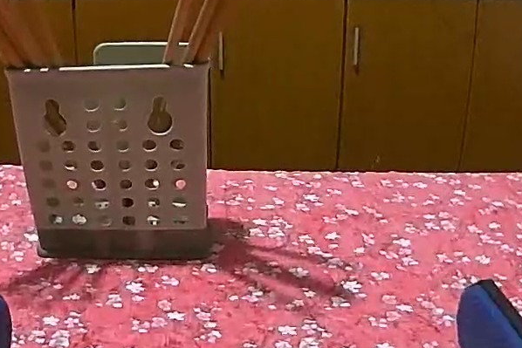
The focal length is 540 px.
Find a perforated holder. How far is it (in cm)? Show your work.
Position in the image: (113, 140)
Edge pixels: (22, 163), (206, 160)
Size in the image = sqrt((206 - 22)^2 + (163 - 160)^2) = 184 px
Real size: about 12.6 cm
Distance from the camera = focal length * real size / size in the image = 540 * 12.6 / 184 = 37.0 cm
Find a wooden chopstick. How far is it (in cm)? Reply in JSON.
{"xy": [185, 10], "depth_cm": 30.0}
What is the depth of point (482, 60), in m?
1.507
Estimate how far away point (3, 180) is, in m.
0.483
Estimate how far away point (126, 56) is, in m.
0.378
